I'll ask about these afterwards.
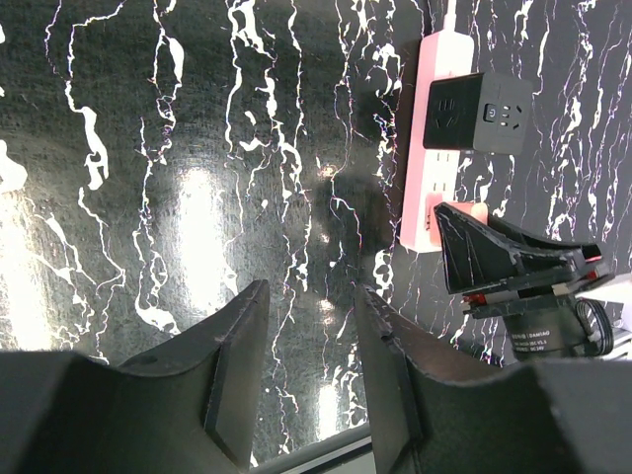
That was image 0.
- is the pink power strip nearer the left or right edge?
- Right.
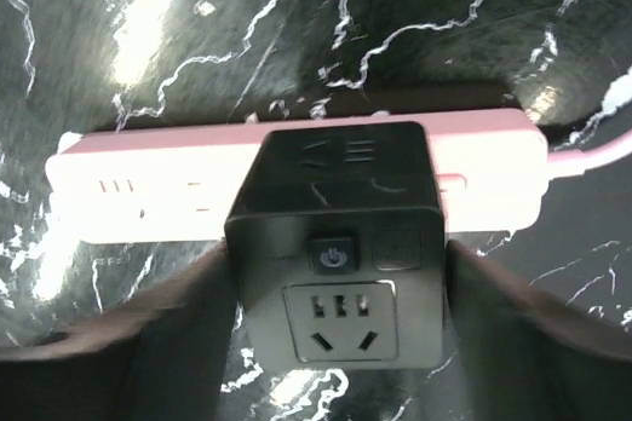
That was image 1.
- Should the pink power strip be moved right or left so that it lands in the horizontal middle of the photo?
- Right.
